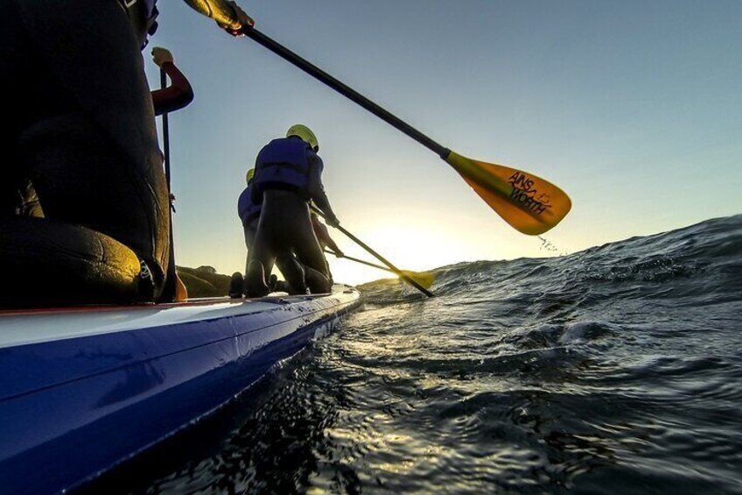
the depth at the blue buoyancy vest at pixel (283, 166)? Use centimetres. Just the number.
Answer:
329.4
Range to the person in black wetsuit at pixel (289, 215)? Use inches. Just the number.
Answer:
127.9
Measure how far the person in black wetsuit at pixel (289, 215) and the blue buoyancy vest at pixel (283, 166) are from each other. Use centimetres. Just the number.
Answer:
37.4
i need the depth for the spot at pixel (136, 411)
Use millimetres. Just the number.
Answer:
1180
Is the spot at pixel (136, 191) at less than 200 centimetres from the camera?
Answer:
Yes.
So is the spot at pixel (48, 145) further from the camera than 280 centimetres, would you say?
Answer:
No.
